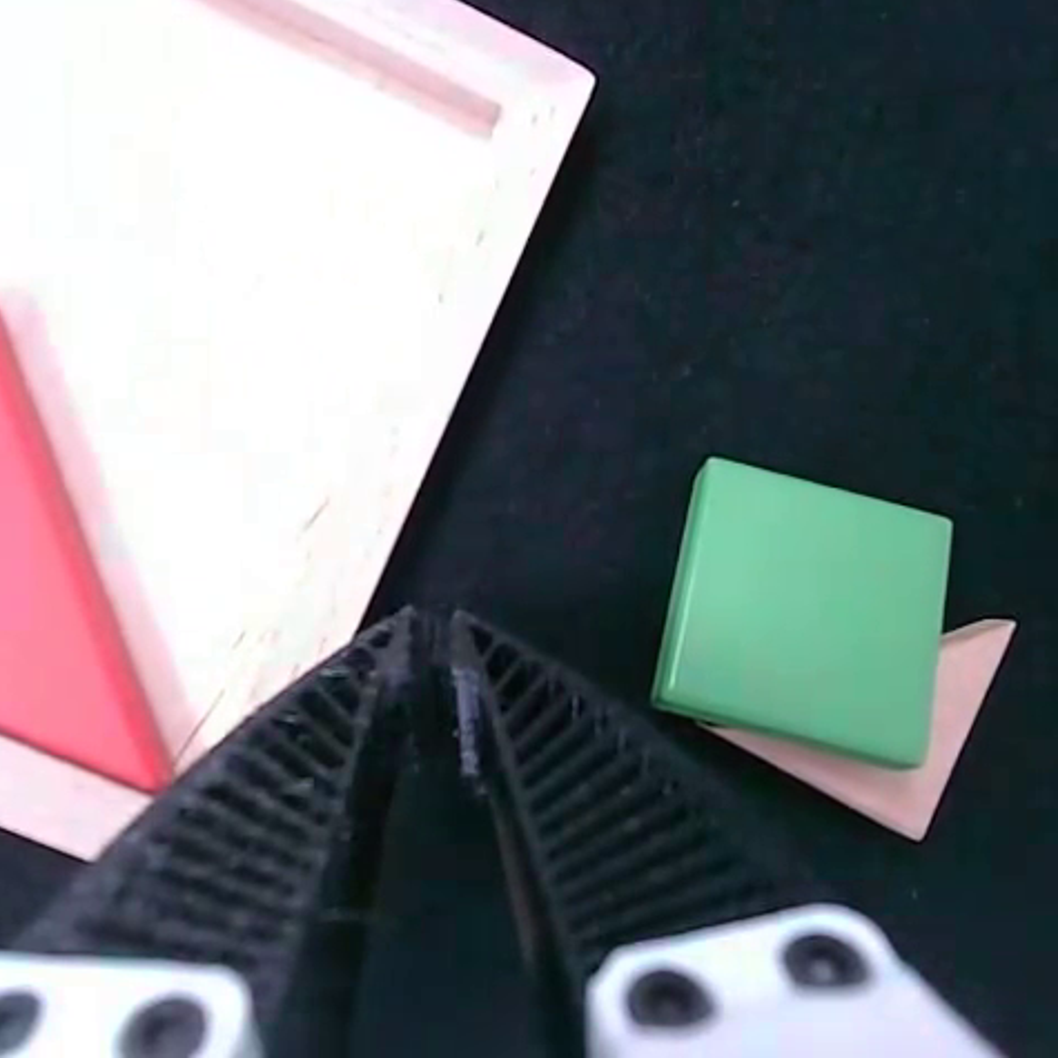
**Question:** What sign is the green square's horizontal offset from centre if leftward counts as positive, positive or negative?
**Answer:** negative

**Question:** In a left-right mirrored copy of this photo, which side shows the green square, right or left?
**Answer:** left

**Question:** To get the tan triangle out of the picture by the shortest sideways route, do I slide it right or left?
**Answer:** right

